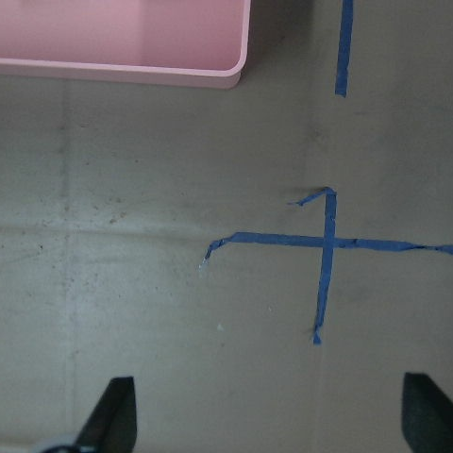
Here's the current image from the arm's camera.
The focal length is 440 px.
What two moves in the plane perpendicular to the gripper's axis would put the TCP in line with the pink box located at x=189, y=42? left by 5.3cm / up by 19.6cm
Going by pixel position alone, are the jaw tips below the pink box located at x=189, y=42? yes
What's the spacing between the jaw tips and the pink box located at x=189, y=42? 33.0cm
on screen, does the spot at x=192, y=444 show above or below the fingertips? below
